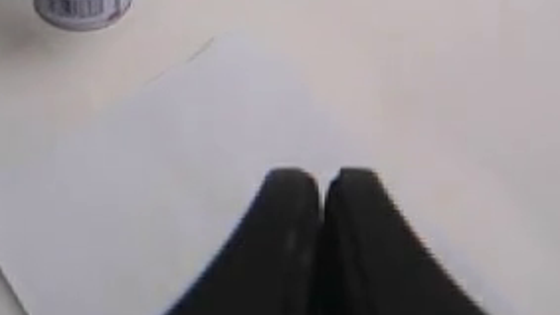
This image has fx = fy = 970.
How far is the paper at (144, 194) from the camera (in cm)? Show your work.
Physical size ≈ 23.1 cm
Edge pixels: (12, 287), (302, 84)
Size in pixels = sqrt((302 - 12)^2 + (287 - 84)^2) = 354 px
Depth = focal length * physical size / size in pixels = 970 * 23.1 / 354 = 63.3 cm
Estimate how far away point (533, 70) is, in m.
0.714
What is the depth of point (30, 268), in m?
0.591
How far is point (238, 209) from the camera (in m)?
0.625
